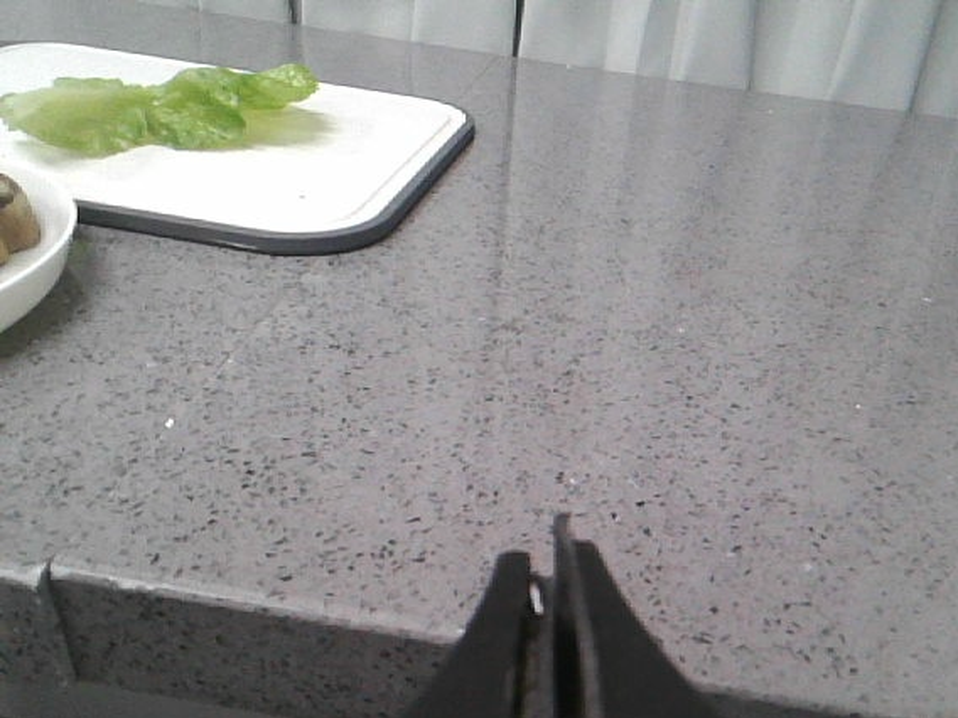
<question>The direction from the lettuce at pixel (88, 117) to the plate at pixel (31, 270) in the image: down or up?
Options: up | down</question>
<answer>down</answer>
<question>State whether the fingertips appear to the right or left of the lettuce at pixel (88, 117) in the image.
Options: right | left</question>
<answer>right</answer>
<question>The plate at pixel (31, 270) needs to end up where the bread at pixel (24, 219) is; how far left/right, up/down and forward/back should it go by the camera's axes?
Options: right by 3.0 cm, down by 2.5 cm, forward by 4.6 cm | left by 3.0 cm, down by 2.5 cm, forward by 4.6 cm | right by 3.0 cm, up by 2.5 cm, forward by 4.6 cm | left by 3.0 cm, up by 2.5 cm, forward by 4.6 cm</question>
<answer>left by 3.0 cm, up by 2.5 cm, forward by 4.6 cm</answer>
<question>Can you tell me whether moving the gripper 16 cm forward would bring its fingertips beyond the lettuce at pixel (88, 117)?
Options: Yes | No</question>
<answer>No</answer>
